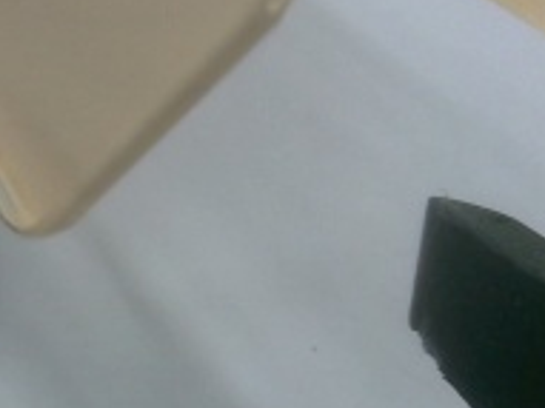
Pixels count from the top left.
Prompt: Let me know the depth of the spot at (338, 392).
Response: about 8.3 inches

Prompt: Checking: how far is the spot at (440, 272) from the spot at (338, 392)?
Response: about 4.8 inches

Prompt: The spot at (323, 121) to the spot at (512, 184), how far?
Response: about 3.3 inches

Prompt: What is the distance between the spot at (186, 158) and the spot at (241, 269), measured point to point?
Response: about 2.1 inches

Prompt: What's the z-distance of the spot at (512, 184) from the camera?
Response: about 11.4 inches

